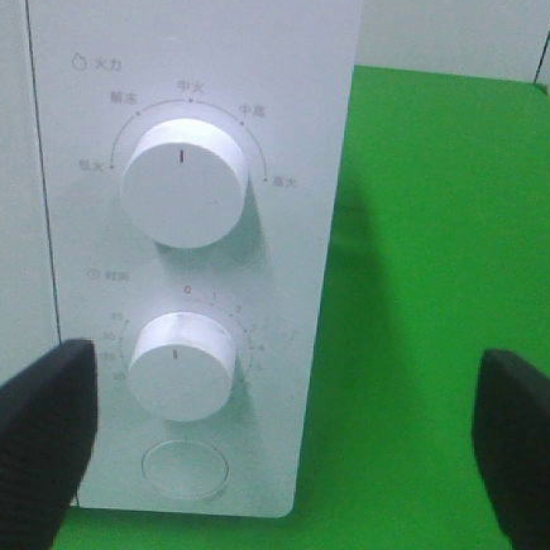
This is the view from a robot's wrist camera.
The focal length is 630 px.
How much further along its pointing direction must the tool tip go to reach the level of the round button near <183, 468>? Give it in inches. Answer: around 4.0 inches
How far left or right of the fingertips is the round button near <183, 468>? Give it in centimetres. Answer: 4.2 centimetres to the left
